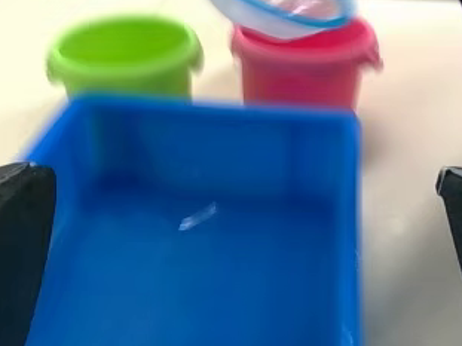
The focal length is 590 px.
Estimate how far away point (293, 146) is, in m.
0.378
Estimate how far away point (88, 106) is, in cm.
40.1
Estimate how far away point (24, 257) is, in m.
0.084
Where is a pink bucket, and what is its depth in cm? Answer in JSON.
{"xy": [312, 70], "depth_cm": 42.5}
